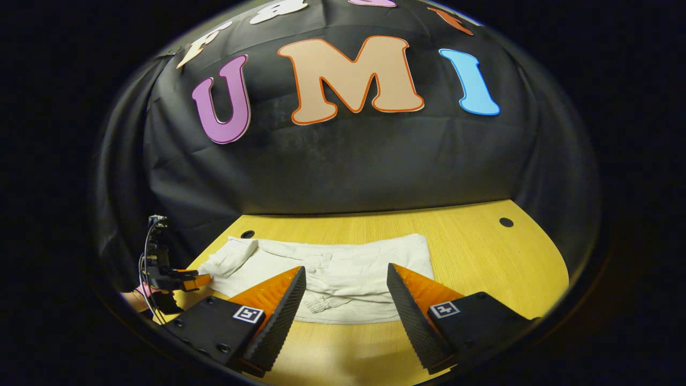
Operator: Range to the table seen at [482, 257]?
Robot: 288 millimetres
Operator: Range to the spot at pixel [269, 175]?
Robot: 521 millimetres
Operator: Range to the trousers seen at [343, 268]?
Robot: 314 millimetres
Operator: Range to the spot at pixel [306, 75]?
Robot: 336 millimetres
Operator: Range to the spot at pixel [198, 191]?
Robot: 567 millimetres
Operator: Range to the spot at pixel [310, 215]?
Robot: 623 millimetres
